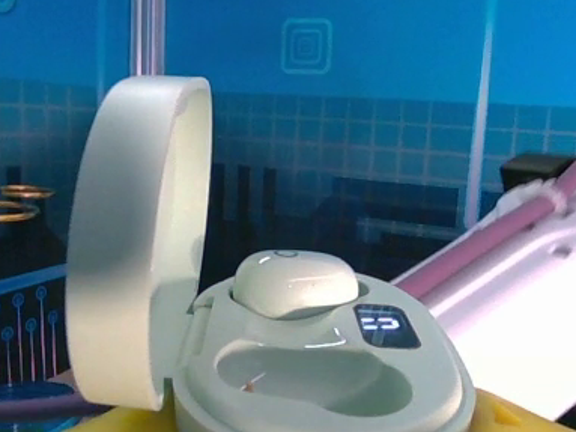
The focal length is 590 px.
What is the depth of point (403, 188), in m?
0.791
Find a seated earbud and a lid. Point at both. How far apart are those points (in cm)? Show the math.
Seated earbud: at (294, 283), depth ≈ 9.1 cm
Lid: at (136, 244), depth ≈ 5.4 cm
Offset across the image ≈ 1.6 cm
Depth offset = 9.1 − 5.4 = 3.7 cm
Total distance = √(offset across the image² + depth offset²) = √(1.6² + 3.7²) = 4.0 cm
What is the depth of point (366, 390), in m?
0.073
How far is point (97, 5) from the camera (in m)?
0.816
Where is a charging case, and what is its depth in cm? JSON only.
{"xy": [321, 429], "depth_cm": 6.2}
